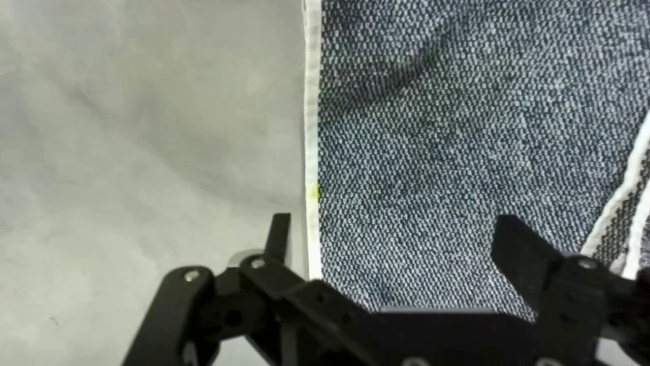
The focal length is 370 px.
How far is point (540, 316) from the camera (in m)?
0.087
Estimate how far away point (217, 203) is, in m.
0.257
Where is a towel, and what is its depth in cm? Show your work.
Position in the image: (431, 152)
Edge pixels: (320, 159), (626, 159)
Apparent size = 626 - 320 = 306 px
Actual size ≈ 18.2 cm
Distance = focal length × actual size / apparent size = 370 × 18.2 / 306 = 22.0 cm
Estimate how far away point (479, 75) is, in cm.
21.8
